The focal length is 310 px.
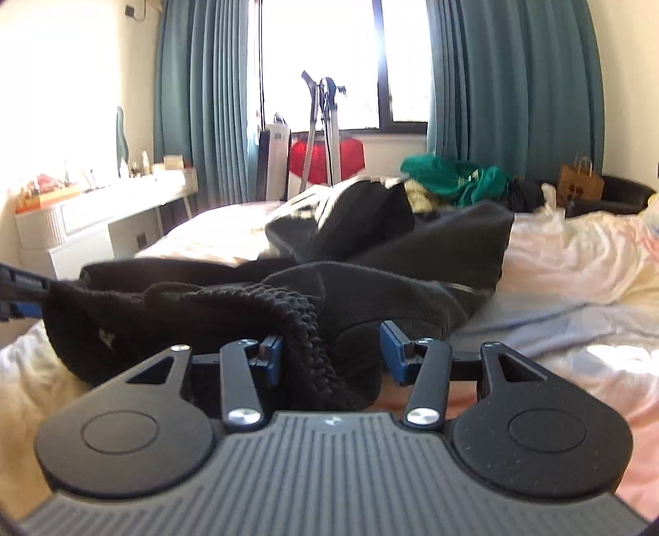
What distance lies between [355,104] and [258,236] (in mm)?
1620

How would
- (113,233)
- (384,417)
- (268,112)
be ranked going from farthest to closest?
(268,112), (113,233), (384,417)

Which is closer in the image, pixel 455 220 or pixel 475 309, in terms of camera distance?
pixel 475 309

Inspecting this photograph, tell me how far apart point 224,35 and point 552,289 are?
2.25 meters

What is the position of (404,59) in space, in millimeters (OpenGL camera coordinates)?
(453, 1313, -1694)

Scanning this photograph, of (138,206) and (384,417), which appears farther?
(138,206)

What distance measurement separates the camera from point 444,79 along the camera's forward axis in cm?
149.9

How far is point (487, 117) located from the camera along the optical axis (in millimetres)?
1549

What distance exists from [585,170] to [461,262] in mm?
1625

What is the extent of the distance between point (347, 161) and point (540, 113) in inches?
51.88

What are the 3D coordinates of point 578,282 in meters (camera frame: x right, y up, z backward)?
(0.434, -0.045, -0.422)

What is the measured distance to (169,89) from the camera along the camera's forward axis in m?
1.73

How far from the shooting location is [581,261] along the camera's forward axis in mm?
491

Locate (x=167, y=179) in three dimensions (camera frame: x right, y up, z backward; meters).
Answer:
(-0.978, 0.452, -1.555)

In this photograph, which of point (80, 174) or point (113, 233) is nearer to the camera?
point (80, 174)

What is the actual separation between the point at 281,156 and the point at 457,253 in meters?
1.08

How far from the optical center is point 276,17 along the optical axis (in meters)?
1.75

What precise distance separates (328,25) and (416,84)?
76.4 centimetres

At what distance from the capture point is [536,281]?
0.43 m

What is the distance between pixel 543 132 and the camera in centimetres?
150.8

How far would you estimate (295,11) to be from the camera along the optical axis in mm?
1708

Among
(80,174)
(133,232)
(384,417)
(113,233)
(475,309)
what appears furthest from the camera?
(133,232)

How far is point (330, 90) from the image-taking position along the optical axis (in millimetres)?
1098
